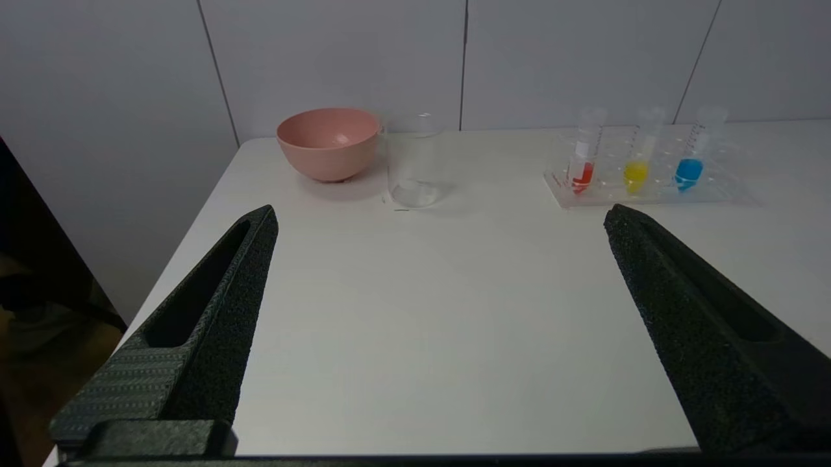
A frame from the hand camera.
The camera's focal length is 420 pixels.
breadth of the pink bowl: 12.8 centimeters
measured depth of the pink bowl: 66.1 centimeters
